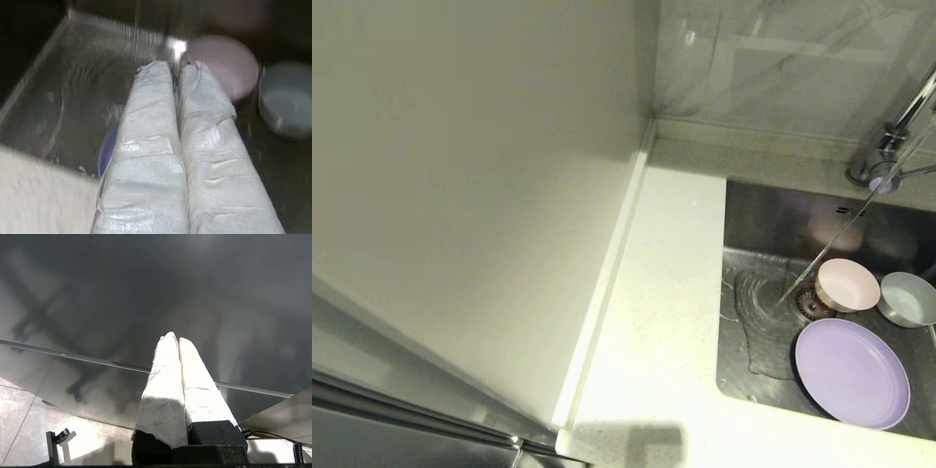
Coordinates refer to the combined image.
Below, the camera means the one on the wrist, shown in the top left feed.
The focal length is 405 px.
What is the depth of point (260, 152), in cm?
59.0
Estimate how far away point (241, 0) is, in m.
0.602
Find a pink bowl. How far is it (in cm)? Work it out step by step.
Position in the image: (230, 63)
Edges: (202, 36), (254, 88)
Apparent size = √((254 - 202)² + (88 - 36)²) = 74 px
True size ≈ 11.9 cm
Distance = focal length × true size / apparent size = 405 × 11.9 / 74 = 65.1 cm
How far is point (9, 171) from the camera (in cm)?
29.5
